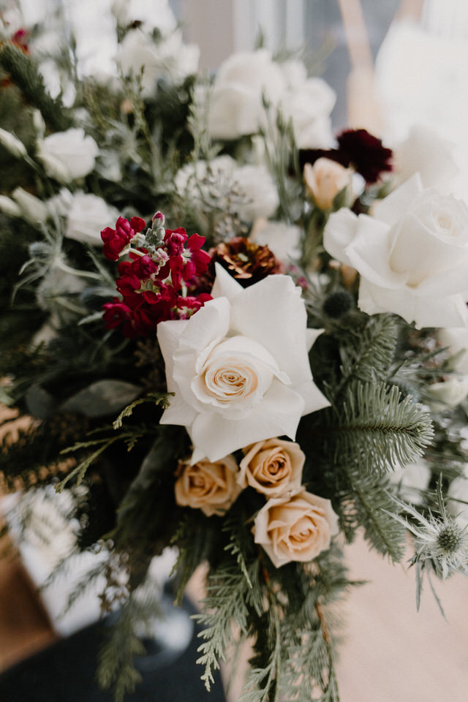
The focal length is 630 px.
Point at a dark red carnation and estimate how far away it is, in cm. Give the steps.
Pixel: (355, 154)
Endpoints: (301, 149), (391, 158)
Size in the image = √((391 - 301)² + (158 - 149)²) = 90 px
Physical size ≈ 6.8 cm
Depth = focal length · physical size / size in the image = 630 · 6.8 / 90 = 47.6 cm
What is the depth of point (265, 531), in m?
0.372
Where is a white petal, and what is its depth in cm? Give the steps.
Pixel: (196, 343)
Endpoints: (178, 390), (218, 297)
Size in the image = √((218 - 178)² + (390 - 297)²) = 101 px
Physical size ≈ 5.0 cm
Depth = focal length · physical size / size in the image = 630 · 5.0 / 101 = 31.2 cm
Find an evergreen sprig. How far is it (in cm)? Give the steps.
Pixel: (382, 428)
Endpoints: (341, 416), (430, 441)
Size in the image = √((430 - 341)² + (441 - 416)²) = 92 px
Physical size ≈ 5.1 cm
Depth = focal length · physical size / size in the image = 630 · 5.1 / 92 = 34.9 cm
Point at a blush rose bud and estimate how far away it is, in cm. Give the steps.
Pixel: (295, 527)
Endpoints: (254, 540), (336, 515)
Size in the image = √((336 - 254)² + (540 - 515)²) = 86 px
Physical size ≈ 5.0 cm
Depth = focal length · physical size / size in the image = 630 · 5.0 / 86 = 36.6 cm
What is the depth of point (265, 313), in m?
0.327
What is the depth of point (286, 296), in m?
0.321
